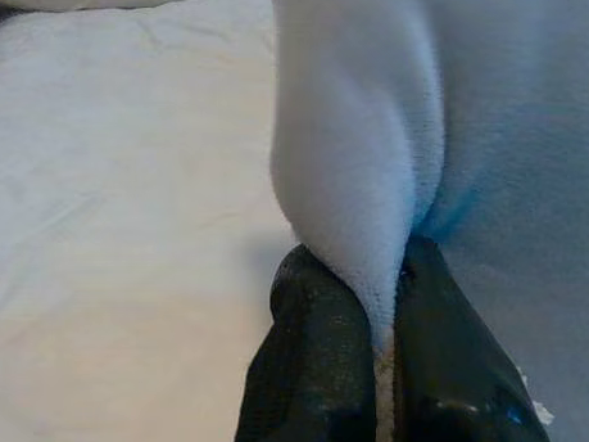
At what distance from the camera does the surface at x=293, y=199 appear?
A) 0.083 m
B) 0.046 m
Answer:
A) 0.083 m
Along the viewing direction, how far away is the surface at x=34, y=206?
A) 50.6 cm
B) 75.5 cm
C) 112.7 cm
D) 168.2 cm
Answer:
A) 50.6 cm
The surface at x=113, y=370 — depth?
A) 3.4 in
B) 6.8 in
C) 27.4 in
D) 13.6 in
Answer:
D) 13.6 in
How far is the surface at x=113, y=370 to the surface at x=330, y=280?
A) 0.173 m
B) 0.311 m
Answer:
B) 0.311 m
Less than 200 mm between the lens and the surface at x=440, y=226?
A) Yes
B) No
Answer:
A) Yes
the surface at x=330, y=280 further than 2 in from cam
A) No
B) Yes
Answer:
B) Yes
